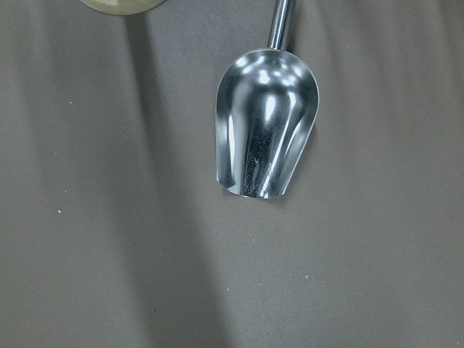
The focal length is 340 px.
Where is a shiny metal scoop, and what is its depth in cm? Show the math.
Pixel: (267, 133)
Opposite edges: (218, 92), (318, 104)
Apparent size = sqrt((318 - 218)^2 + (104 - 92)^2) = 101 px
Actual size: about 9.8 cm
Depth = focal length * actual size / apparent size = 340 * 9.8 / 101 = 33.0 cm
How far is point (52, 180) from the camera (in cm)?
36.3
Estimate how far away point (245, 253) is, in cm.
35.9
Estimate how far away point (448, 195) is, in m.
0.351
